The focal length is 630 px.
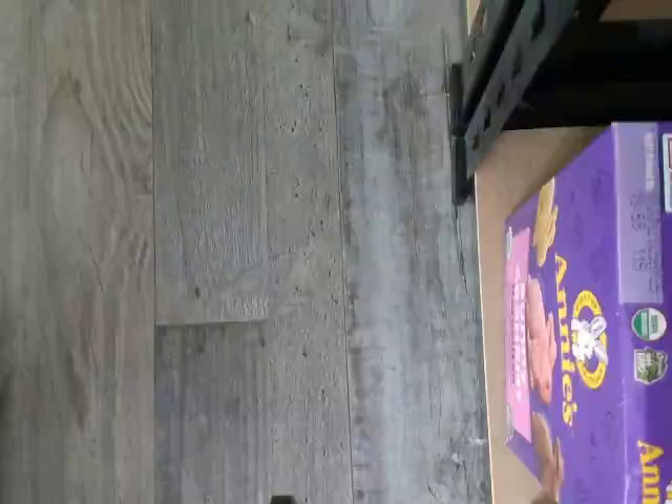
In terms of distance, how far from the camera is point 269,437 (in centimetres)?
45.9

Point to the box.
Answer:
(587, 326)

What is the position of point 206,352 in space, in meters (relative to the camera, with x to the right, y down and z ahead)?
(-0.102, 0.066, 0.467)

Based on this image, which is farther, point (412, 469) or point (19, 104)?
point (19, 104)

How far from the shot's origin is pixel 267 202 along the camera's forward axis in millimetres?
479

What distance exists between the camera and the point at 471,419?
0.455m

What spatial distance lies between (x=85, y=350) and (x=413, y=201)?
0.877 feet

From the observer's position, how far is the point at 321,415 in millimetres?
459

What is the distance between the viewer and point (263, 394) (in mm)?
462

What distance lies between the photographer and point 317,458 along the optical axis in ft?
1.495

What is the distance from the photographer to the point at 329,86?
0.489m

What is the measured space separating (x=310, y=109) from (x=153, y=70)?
126 mm

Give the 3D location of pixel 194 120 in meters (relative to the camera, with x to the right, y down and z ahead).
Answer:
(-0.116, -0.110, 0.489)

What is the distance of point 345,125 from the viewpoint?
48.4 centimetres

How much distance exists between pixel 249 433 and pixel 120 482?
3.91 inches

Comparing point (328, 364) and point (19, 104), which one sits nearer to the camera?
point (328, 364)

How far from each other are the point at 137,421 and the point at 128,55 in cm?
28.0
